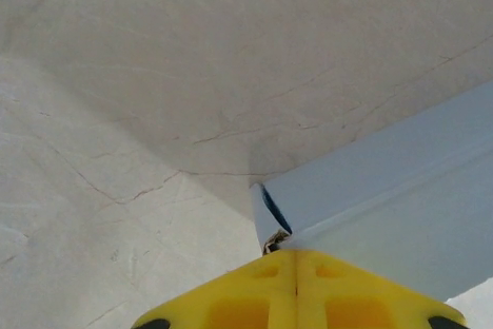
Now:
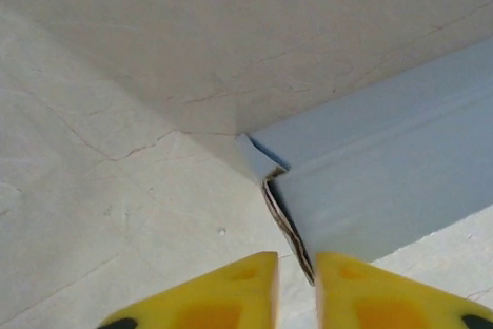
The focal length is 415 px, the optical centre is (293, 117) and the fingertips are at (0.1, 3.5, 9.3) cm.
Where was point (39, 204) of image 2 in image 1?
[46, 249]
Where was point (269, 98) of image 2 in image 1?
[277, 136]
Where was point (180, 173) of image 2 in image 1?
[187, 215]
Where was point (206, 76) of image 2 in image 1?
[213, 115]
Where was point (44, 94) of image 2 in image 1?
[52, 138]
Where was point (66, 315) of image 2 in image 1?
out of view
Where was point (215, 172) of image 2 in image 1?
[223, 214]
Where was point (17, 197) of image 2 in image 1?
[24, 243]
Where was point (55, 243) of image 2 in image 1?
[61, 289]
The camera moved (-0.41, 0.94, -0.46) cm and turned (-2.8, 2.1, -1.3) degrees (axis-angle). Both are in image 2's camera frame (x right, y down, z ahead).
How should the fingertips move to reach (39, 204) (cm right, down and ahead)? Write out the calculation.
Same point in image 1: (46, 249)
Lens distortion: small
Corrected for the turn = (46, 249) rotated by (2.8, -2.1, 1.3) degrees = (26, 224)
Parallax in y = 224 - 204 = 20 px
Pixels from centre = 224 - 117 = 107 px
Depth = (focal length × move down - pixels from centre × move ahead) / parallax = (415 × 0.94 - 107 × (-0.46)) / 20 = (390.1 - (-49.22)) / 20 = 439.32 / 20 = 22.0 cm
Right of the camera ≈ -13.7 cm
Down from the camera ≈ 4.6 cm
Offset = (right, down, depth) - fingertips = (-13.7, 4.6, 22.0) - (0.1, 3.5, 9.3) = (-13.8, 1.1, 12.7) cm
Between the fingers? no
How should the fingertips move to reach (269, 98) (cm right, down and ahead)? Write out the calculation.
Same point in image 1: (277, 136)
Lens distortion: small
Corrected for the turn = (277, 136) rotated by (2.8, -2.1, 1.3) degrees = (262, 115)
Parallax in y = 115 - 98 = 17 px
Pixels from centre = 115 - 117 = -2 px
Depth = (focal length × move down - pixels from centre × move ahead) / parallax = (415 × 0.94 - (-2) × (-0.46)) / 17 = (390.1 - 0.92) / 17 = 389.18 / 17 = 22.9 cm
Right of the camera = (x - centre x) × depth / focal length = (269 - 293) × 22.9 / 415 = -1.3 cm
Down from the camera = (y - centre y) × depth / focal length = (98 - 117) × 22.9 / 415 = -1.0 cm
Offset = (right, down, depth) - fingertips = (-1.3, -1.0, 22.9) - (0.1, 3.5, 9.3) = (-1.4, -4.5, 13.6) cm
Between the fingers? no
